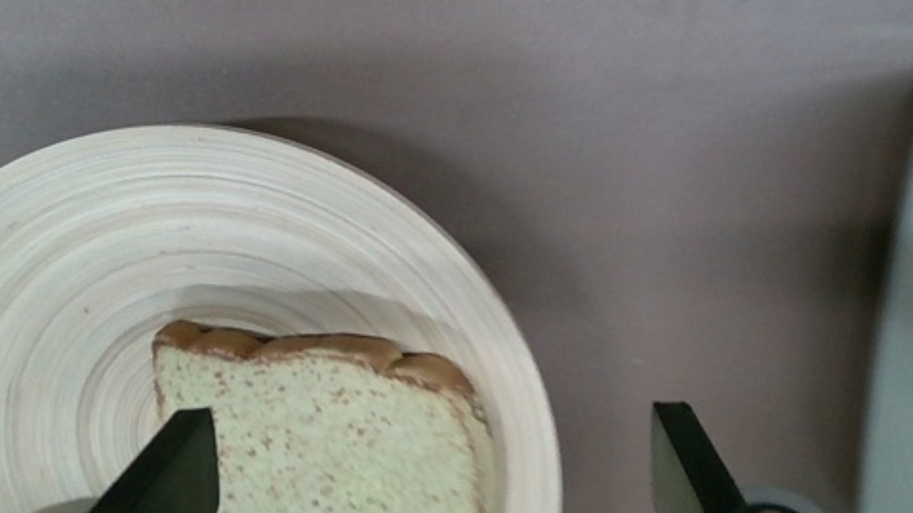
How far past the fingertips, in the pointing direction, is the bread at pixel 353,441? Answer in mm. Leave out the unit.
117

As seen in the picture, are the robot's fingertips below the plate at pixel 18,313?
yes

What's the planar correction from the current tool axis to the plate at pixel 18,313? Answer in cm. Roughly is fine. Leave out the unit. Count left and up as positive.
[17, -2]

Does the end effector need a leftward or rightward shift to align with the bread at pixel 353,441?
left

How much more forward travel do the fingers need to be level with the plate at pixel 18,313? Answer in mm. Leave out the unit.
130

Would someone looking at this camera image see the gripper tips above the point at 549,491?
yes

